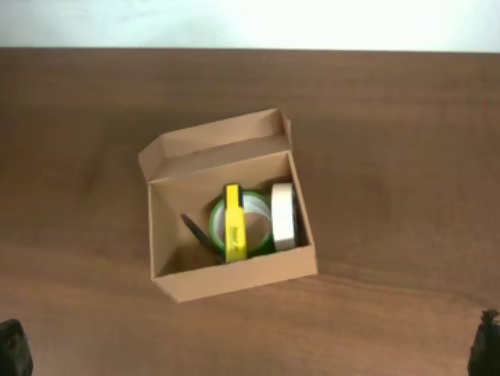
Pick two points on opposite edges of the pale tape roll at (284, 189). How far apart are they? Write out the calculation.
Real size: about 8.4 cm
Opposite edges: (283, 183), (283, 250)
Size in pixels = 250 - 183 = 67 px
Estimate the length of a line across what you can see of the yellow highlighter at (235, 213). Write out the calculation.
Real size: about 10.0 cm
Opposite edges: (235, 185), (235, 261)
Size in pixels = 261 - 185 = 76 px
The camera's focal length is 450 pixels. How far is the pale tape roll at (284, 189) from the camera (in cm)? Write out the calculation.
Depth = focal length * real size / size in pixels = 450 * 8.4 / 67 = 56.4 cm
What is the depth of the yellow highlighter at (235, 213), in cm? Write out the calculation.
Depth = focal length * real size / size in pixels = 450 * 10.0 / 76 = 59.2 cm
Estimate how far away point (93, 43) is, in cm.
90.2
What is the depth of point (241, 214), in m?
0.582
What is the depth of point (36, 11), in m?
0.853
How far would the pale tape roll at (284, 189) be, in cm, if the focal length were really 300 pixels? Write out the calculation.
Depth = focal length * real size / size in pixels = 300 * 8.4 / 67 = 37.6 cm
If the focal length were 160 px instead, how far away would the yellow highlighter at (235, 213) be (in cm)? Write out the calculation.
Depth = focal length * real size / size in pixels = 160 * 10.0 / 76 = 21.1 cm
